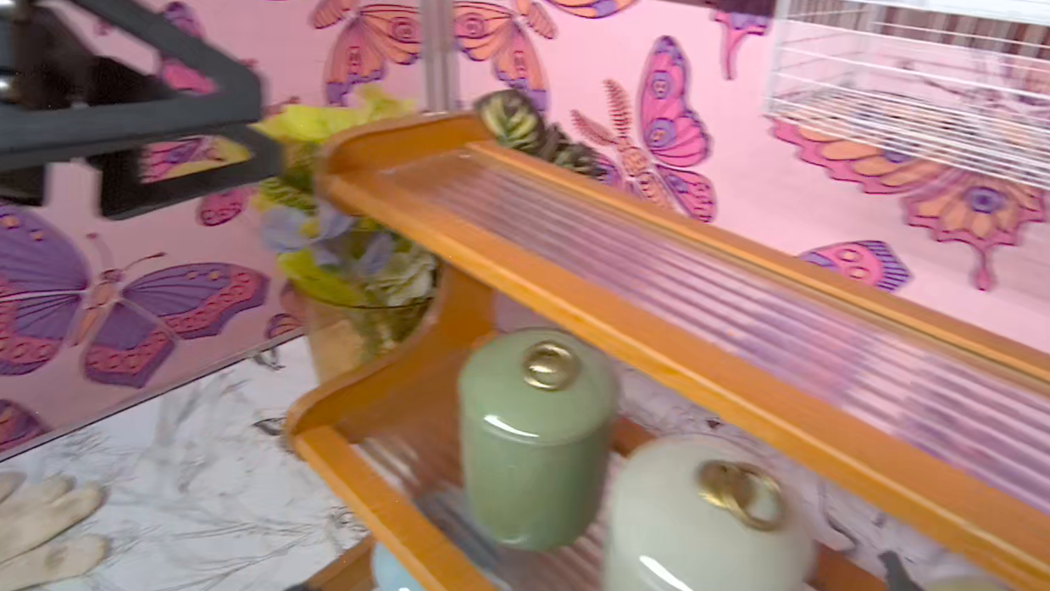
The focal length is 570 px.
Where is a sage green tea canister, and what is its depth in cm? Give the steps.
Location: (536, 381)
Edge pixels: (460, 440), (610, 440)
Apparent span = 610 - 460 = 150 px
True span ~ 6.9 cm
Distance from the camera = focal length * true span / apparent span = 570 * 6.9 / 150 = 26.2 cm
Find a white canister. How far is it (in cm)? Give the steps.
Location: (710, 550)
Edge pixels: (603, 571), (799, 588)
Apparent span = sqrt((799 - 603)**2 + (588 - 571)**2) = 197 px
True span ~ 7.1 cm
Distance from the camera = focal length * true span / apparent span = 570 * 7.1 / 197 = 20.5 cm
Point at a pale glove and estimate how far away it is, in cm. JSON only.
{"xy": [4, 537], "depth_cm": 42.3}
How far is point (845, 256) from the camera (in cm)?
52.0
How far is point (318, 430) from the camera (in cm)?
32.8
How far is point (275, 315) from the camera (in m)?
0.716
